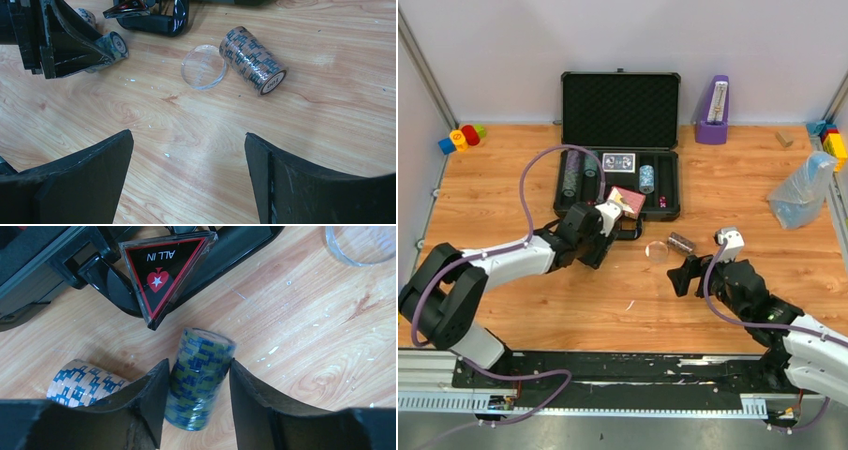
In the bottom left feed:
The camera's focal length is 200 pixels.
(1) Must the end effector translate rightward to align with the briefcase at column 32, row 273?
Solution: no
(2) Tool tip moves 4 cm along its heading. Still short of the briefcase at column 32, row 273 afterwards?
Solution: no
